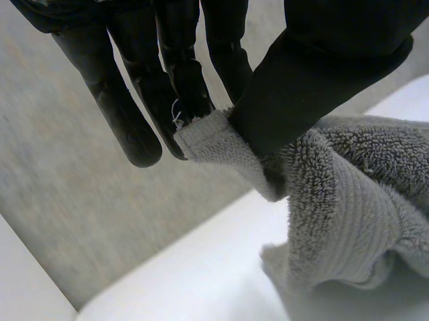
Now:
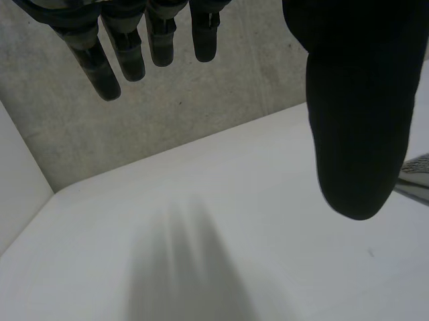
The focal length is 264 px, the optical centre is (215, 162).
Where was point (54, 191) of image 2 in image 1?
[77, 309]
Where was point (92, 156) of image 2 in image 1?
[108, 266]
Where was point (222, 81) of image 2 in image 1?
[211, 166]
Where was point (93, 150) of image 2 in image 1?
[108, 260]
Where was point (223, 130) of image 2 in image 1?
[223, 208]
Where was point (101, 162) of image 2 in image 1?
[117, 269]
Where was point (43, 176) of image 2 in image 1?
[65, 298]
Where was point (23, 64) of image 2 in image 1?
[35, 200]
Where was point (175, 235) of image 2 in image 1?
out of view
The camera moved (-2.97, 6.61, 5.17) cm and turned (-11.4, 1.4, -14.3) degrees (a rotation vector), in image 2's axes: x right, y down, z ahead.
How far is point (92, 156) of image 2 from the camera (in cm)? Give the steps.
In image 1: (108, 266)
Lens distortion: small
With the camera's turn undone = (108, 266) rotated by (11.4, -1.4, 14.3) degrees = (90, 182)
Shift in y = 182 - 156 = 26 px
Pixels from centre = 182 - 162 = 20 px
Depth = (focal length * move down - pixels from centre * move ahead) / shift = (264 * 6.61 - 20 * 5.17) / 26 = (1745.04 - 103.4) / 26 = 1641.64 / 26 = 63.1 cm
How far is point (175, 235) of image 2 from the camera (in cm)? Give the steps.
In image 1: out of view, so can't triangulate
Estimated depth ≈ 30.2 cm
